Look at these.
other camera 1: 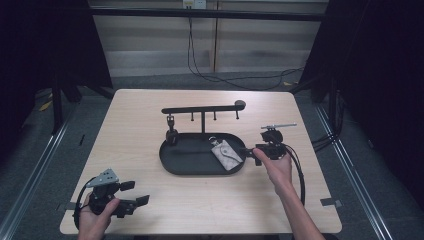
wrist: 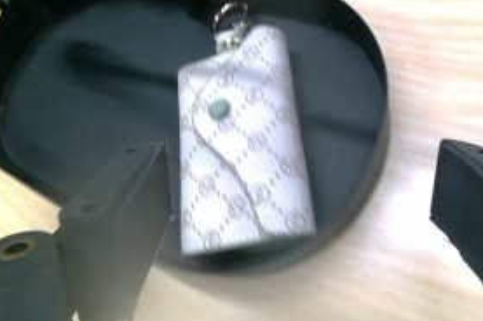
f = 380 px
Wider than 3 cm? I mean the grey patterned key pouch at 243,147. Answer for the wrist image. Yes
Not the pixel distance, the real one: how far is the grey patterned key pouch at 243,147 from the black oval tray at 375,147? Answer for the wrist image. Best guess: 5.6 cm.
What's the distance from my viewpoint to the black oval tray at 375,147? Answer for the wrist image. Approximately 14.8 cm.
